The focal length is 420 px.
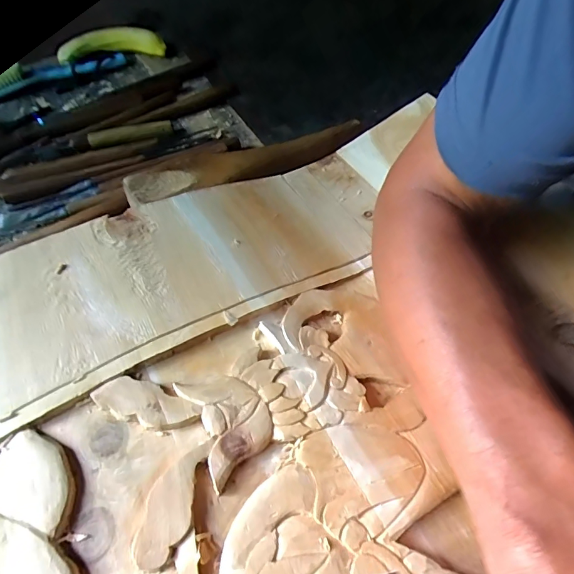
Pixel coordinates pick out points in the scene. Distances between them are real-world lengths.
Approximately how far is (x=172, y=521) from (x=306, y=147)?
1.249 feet

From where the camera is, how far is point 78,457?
231mm

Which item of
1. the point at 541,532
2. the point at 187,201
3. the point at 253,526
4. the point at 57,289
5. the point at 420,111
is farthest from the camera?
the point at 420,111

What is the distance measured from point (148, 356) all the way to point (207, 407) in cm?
5.1

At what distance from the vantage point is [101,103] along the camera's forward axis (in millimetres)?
548

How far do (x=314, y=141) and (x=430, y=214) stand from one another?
0.814 feet

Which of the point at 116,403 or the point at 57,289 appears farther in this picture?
the point at 57,289

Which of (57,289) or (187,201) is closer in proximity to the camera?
(57,289)

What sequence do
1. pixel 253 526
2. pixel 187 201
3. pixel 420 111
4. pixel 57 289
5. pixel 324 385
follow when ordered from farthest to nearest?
pixel 420 111, pixel 187 201, pixel 57 289, pixel 324 385, pixel 253 526

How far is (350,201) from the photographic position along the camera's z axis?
1.322 feet

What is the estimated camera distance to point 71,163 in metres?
0.464

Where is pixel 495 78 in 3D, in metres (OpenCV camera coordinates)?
(0.113, -0.113, 0.225)

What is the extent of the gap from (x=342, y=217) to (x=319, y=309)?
113 millimetres

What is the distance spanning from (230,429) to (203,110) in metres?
0.445

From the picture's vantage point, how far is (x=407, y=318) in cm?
24.0

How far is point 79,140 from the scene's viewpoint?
48.7 cm

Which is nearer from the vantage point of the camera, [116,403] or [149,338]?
[116,403]

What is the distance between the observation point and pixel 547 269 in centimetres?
33.6

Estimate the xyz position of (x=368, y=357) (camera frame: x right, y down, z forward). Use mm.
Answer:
(55, 48, 284)

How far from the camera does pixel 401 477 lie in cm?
23.1

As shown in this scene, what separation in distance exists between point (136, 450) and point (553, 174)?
27.8 cm

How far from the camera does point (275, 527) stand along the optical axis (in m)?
0.207

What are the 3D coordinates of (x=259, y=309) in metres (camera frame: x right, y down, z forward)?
(-0.020, 0.016, 0.296)
